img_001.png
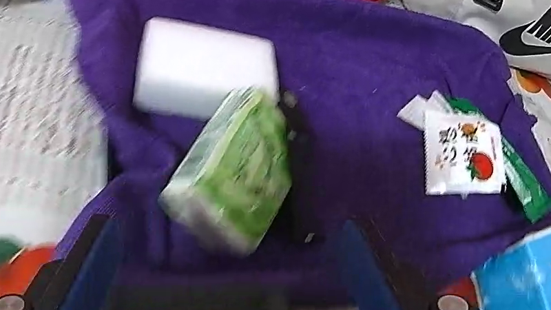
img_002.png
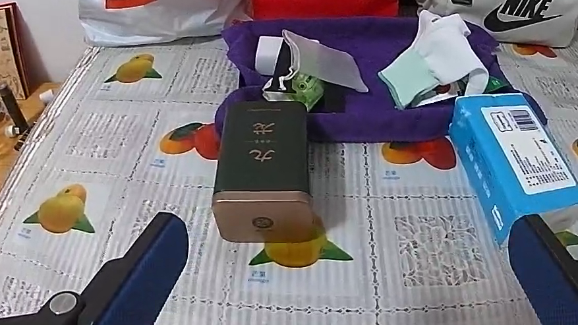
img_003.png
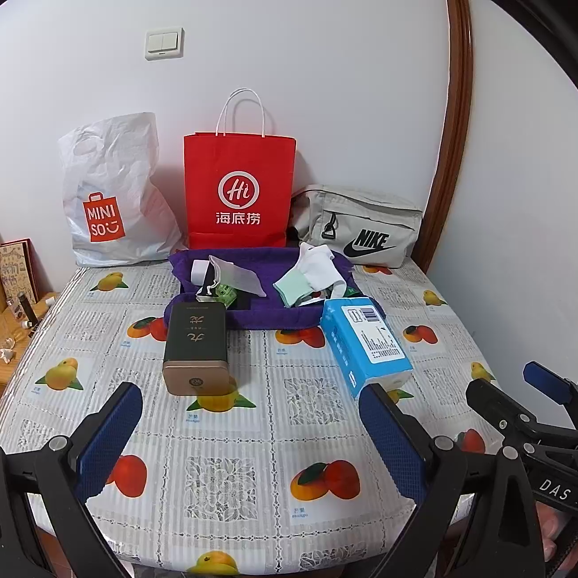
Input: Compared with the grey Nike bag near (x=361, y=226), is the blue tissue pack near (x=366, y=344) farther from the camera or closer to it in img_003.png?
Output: closer
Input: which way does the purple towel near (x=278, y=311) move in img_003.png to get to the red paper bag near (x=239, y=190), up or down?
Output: up
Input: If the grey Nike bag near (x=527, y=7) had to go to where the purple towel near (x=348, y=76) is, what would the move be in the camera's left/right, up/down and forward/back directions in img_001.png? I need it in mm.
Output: left 203 millimetres, down 76 millimetres, back 18 millimetres
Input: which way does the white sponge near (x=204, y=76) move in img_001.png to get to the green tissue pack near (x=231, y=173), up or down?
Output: down
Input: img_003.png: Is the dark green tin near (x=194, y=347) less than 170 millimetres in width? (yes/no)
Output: yes
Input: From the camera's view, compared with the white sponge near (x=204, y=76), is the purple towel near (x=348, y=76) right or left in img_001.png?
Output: right
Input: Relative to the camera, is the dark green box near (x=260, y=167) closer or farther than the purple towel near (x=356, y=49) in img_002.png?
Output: closer
